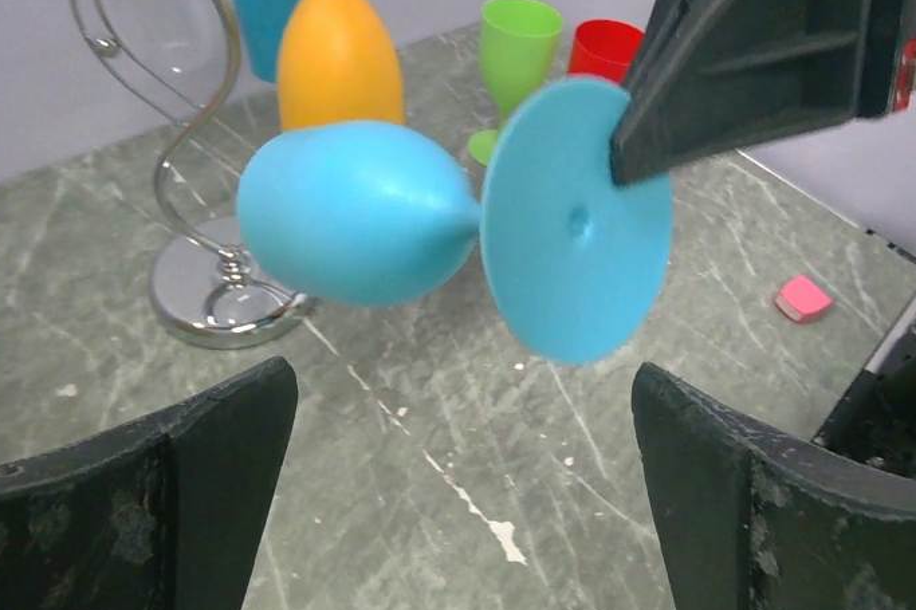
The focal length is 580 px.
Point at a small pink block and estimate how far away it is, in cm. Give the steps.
Pixel: (805, 302)
Opposite edges: (785, 284), (817, 315)
Size in pixels = √((817 − 785)² + (315 − 284)²) = 45 px
Physical size ≈ 4.3 cm
Depth = focal length × physical size / size in pixels = 580 × 4.3 / 45 = 55.4 cm
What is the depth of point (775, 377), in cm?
55.2
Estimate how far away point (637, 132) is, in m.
0.152
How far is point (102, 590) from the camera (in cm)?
7.4
